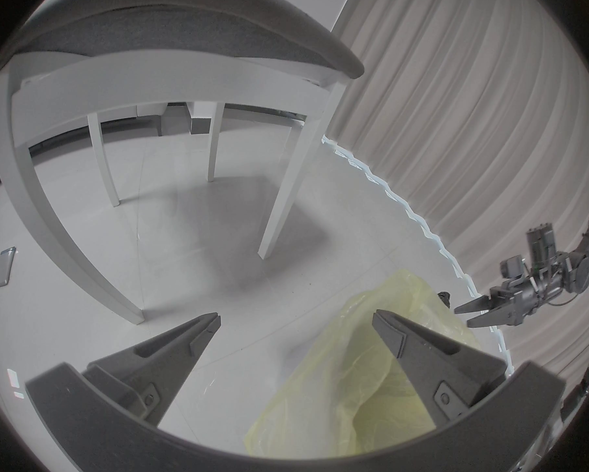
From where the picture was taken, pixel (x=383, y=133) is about 1.136 meters away.
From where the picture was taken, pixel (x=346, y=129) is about 1.316 meters away.
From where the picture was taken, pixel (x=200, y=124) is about 0.742 meters away.
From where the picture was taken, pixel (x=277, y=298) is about 0.390 meters away.
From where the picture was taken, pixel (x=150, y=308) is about 0.263 meters away.
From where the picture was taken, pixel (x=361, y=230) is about 0.711 meters away.
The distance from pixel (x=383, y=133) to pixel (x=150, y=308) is 1.664 meters.
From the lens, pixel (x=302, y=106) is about 0.166 meters away.
